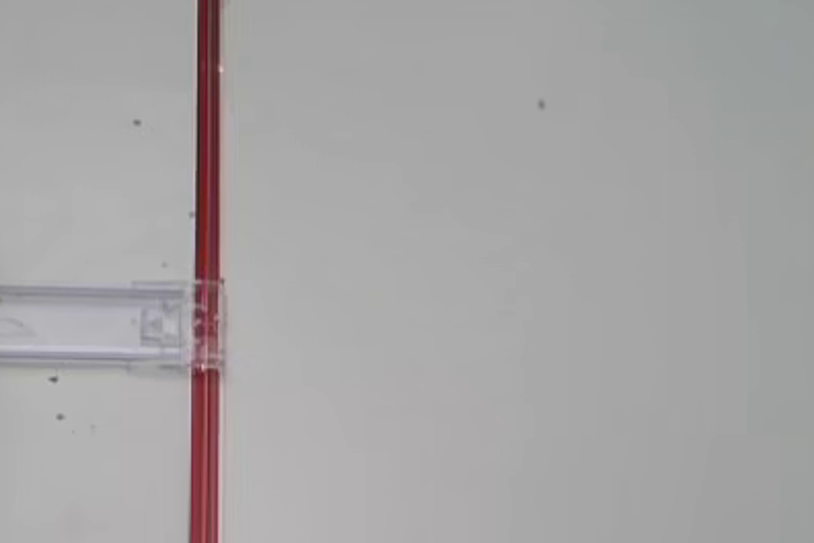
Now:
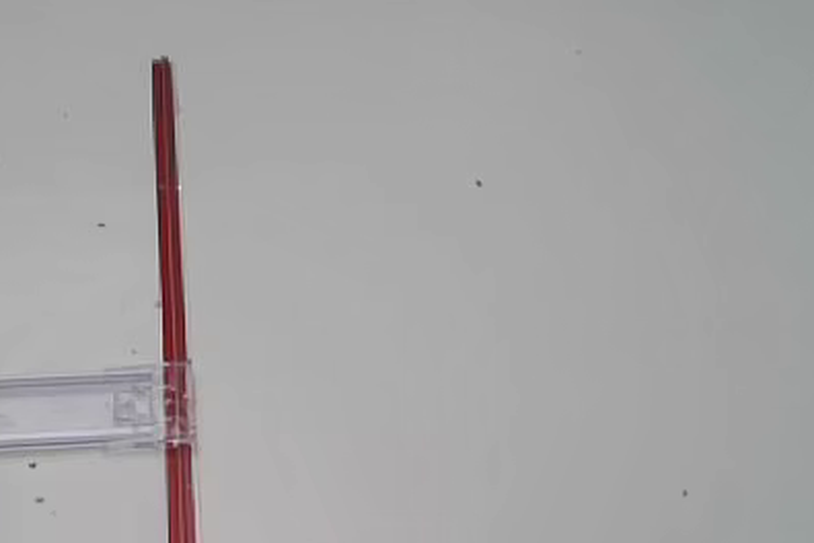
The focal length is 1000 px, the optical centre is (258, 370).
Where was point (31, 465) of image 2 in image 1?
[53, 379]
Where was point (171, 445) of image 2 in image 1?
[199, 369]
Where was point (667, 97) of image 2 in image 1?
[753, 24]
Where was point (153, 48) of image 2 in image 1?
out of view
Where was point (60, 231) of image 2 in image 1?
[94, 127]
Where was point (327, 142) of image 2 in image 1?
[384, 48]
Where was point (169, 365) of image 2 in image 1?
[201, 282]
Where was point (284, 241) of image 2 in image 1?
[331, 156]
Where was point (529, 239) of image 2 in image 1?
[592, 172]
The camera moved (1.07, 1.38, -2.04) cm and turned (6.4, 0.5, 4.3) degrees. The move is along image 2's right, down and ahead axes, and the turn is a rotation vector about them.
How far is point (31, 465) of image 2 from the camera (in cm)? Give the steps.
In image 1: (53, 379)
Lens distortion: small
With the camera's turn undone = (53, 379) rotated by (-6.4, -0.5, -4.3) degrees = (48, 507)
Shift in y = 507 - 465 = 42 px
Pixels from centre = 507 - 370 = 137 px
Depth = (focal length * move down - pixels from centre * move ahead) / shift = (1000 * 1.38 - 137 * (-2.04)) / 42 = (1380 - (-279.48)) / 42 = 1659.48 / 42 = 39.5 cm
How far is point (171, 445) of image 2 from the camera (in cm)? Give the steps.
In image 1: (199, 369)
Lens distortion: small
With the camera's turn undone = (199, 369) rotated by (-6.4, -0.5, -4.3) degrees = (194, 486)
Shift in y = 486 - 445 = 41 px
Pixels from centre = 486 - 370 = 116 px
Depth = (focal length * move down - pixels from centre * move ahead) / shift = (1000 * 1.38 - 116 * (-2.04)) / 41 = (1380 - (-236.64)) / 41 = 1616.64 / 41 = 39.4 cm
